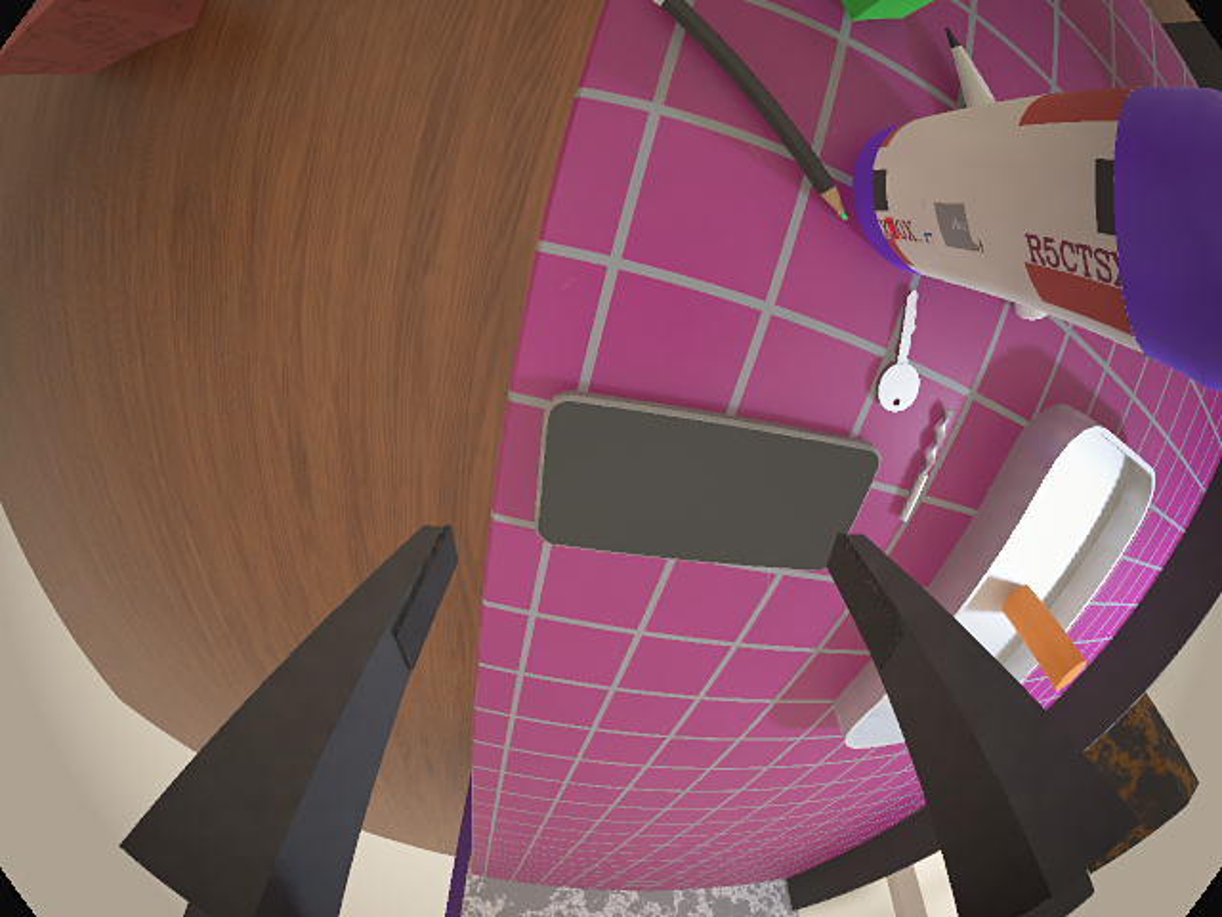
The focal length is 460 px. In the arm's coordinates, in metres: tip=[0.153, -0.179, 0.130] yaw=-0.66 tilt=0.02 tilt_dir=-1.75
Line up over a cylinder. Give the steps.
Cylinder: at (1043, 637)
Spot straight below the gripper: (637, 432)
Gap right in the picture ≈ 0.293 m
Gap up in the picture ≈ -0.121 m
Picture right, in the arm's axes = (cos(yaw), sin(yaw)) = (cos(-0.66), sin(-0.66)) = (0.790, -0.613)
Picture up, in the arm's axes = (-sin(yaw), cos(yaw)) = (0.613, 0.790)
Move = gap right × picture right + gap up × picture up = 0.293 × (0.790, -0.613) + (-0.121) × (0.613, 0.790) = (0.157, -0.275) m
Goal = tip + move = (0.153, -0.179) + (0.157, -0.275) = (0.310, -0.454) m
Distance to move = √(0.157² + (-0.275)²) = 0.317 m
Lined up before the move (within 0.02 m)? 0.317 ≥ 0.02, so no
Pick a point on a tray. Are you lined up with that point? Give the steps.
Tray: at (1039, 556)
Spot straight below the gripper: (637, 432)
Gap right in the picture ≈ 0.303 m
Gap up in the picture ≈ -0.087 m
Picture right, in the arm's axes = (cos(yaw), sin(yaw)) = (cos(-0.66), sin(-0.66)) = (0.790, -0.613)
Picture up, in the arm's axes = (-sin(yaw), cos(yaw)) = (0.613, 0.790)
Move = gap right × picture right + gap up × picture up = 0.303 × (0.790, -0.613) + (-0.087) × (0.613, 0.790) = (0.186, -0.254) m
Goal = tip + move = (0.153, -0.179) + (0.186, -0.254) = (0.339, -0.433) m
Distance to move = √(0.186² + (-0.254)²) = 0.315 m
Lined up (within 0.02 m)? 0.315 ≥ 0.02, so no
